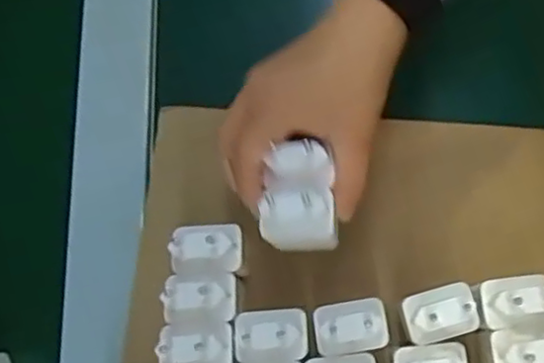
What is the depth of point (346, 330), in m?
0.328
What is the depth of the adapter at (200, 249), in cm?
35.5
